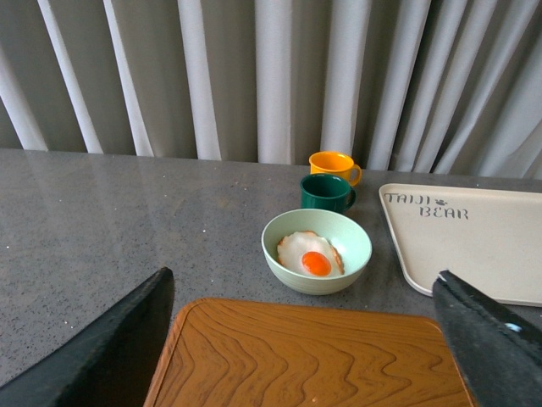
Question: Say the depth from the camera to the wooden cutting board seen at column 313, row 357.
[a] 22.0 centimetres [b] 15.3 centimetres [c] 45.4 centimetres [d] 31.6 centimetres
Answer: [d]

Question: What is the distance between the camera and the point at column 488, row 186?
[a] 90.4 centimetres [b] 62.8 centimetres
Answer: [b]

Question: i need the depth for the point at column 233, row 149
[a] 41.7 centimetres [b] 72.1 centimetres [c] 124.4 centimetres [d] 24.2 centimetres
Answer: [b]

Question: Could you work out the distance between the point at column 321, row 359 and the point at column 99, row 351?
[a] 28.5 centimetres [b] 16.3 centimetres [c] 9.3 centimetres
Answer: [a]

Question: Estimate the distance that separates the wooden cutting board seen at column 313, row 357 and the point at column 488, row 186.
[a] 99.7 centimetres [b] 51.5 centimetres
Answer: [b]

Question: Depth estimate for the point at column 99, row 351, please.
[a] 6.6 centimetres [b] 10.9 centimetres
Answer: [a]

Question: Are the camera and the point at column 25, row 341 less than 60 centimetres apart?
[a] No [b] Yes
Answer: [b]

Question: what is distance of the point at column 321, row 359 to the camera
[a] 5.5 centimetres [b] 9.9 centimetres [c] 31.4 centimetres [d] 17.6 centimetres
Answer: [c]

